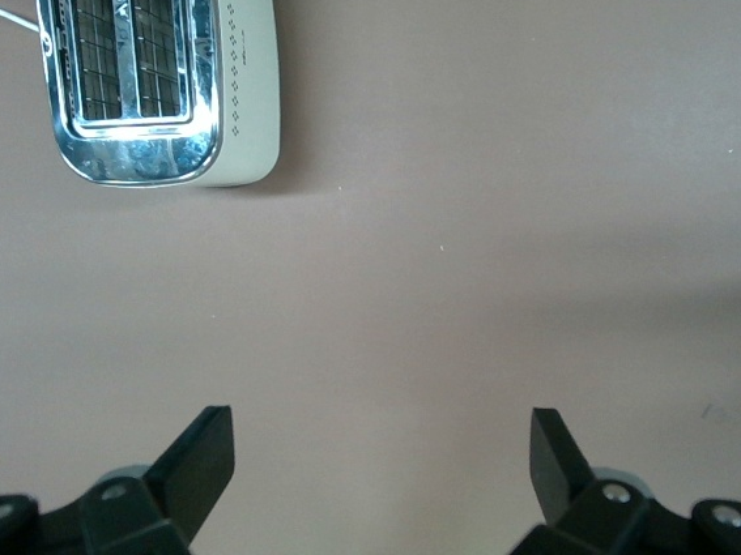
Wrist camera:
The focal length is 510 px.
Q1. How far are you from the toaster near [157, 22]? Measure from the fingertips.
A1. ~17.2 inches

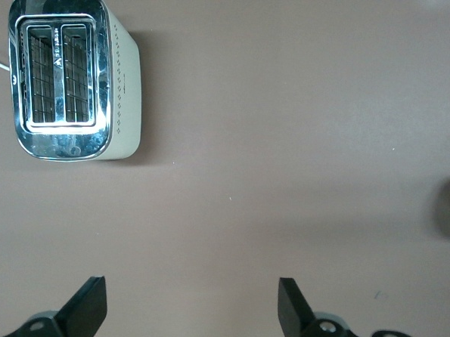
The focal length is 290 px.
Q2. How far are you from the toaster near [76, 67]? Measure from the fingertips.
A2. ~16.9 inches

